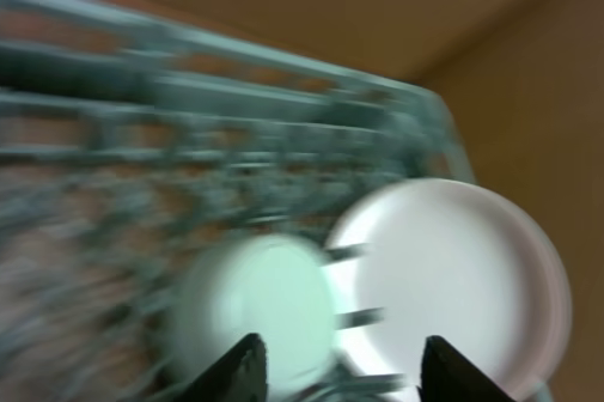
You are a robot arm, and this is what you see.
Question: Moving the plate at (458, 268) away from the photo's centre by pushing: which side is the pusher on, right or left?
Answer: left

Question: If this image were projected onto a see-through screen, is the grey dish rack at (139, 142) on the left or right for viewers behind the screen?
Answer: right

